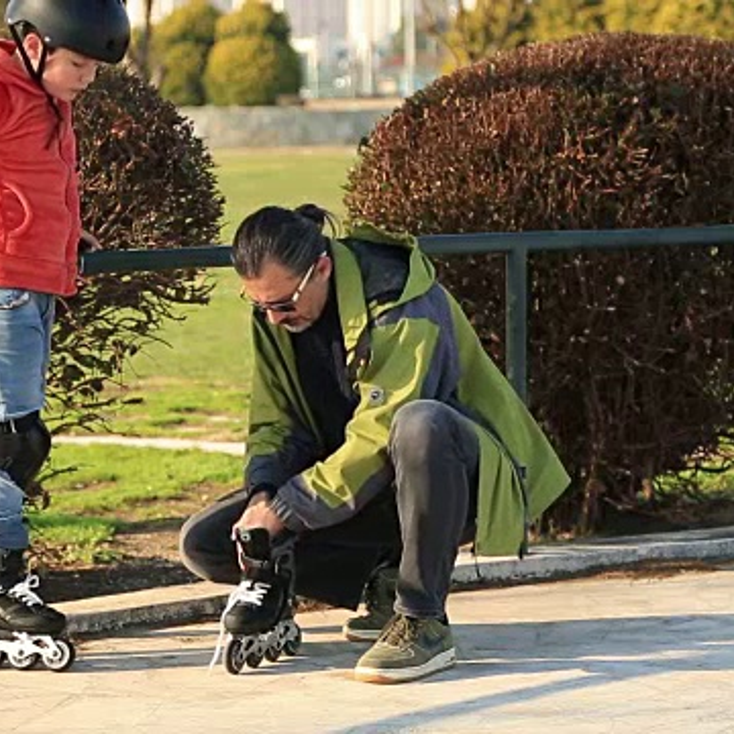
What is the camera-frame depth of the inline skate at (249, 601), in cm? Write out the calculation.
Opposite edges: (263, 527), (237, 674)
Physical span across the line of sight ≈ 34.5 cm
Apparent span = √((263 - 237)² + (674 - 527)²) = 149 px
Focal length ≈ 2350 px
Depth = focal length × physical span / apparent span = 2350 × 34.5 / 149 = 544.1 cm
